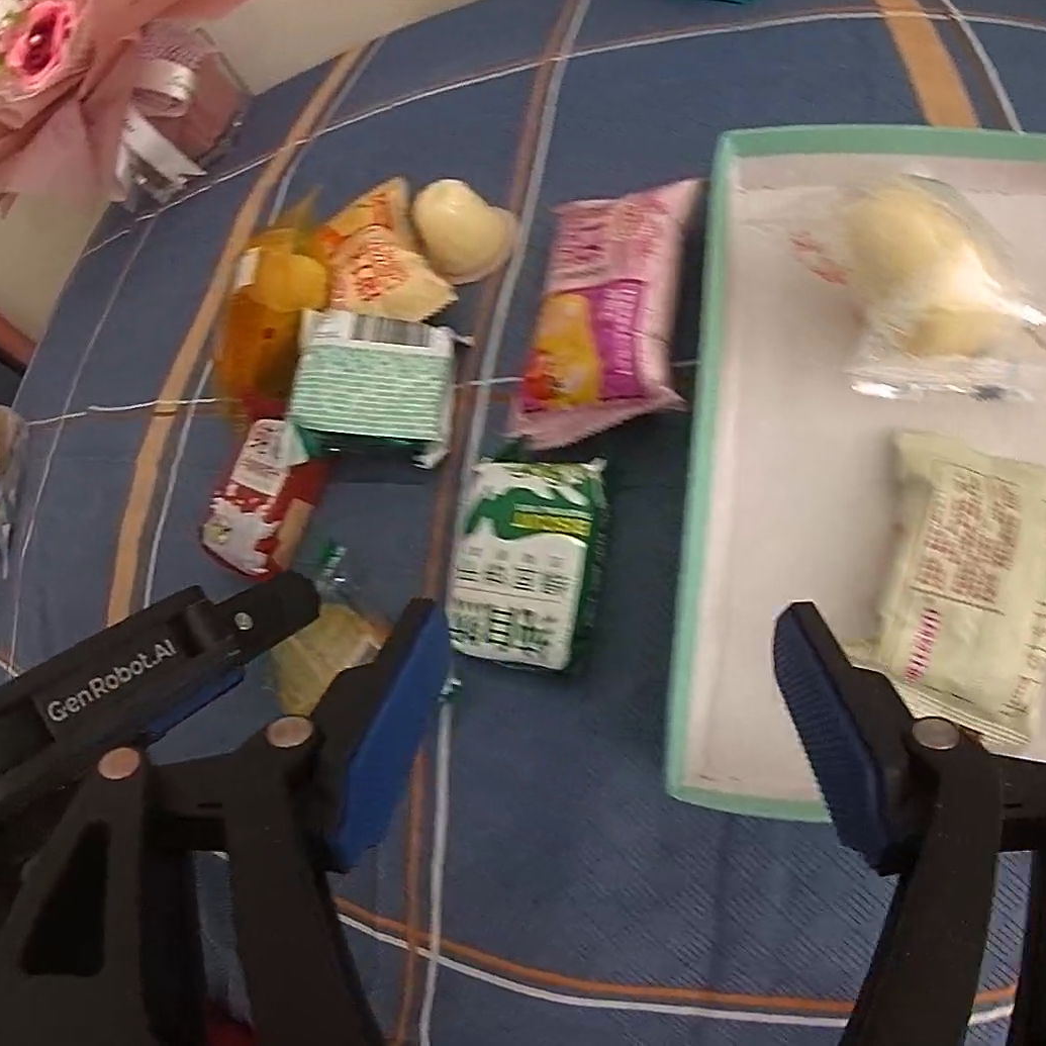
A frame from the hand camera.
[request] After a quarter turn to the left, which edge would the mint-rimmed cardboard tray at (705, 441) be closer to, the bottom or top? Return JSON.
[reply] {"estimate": "top"}
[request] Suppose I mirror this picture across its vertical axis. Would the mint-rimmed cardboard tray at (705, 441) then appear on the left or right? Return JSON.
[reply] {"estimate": "left"}
